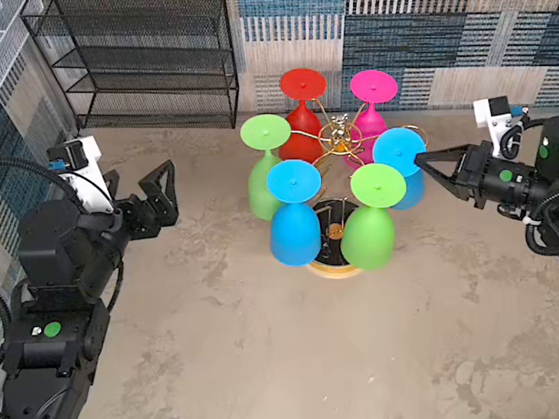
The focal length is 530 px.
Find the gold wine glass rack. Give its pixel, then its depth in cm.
(332, 215), 94.3 cm
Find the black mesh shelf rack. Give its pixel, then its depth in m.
(142, 49), 1.124 m
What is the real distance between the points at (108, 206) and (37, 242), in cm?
12.8
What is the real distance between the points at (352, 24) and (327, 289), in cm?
53.5
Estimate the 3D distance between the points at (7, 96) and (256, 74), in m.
0.497
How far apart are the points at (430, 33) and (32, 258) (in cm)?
88.5
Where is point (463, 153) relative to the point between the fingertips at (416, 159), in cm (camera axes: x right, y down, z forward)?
5.3, -0.7, -4.4
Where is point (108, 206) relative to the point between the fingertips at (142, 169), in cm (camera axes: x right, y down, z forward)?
-1.1, 4.3, -9.2
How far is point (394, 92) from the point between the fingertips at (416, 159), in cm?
13.8
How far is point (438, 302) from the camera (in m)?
0.939
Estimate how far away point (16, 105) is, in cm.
103.9
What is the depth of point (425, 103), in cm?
125.9
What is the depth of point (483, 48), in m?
1.143
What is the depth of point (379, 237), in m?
0.772
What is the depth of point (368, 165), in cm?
74.4
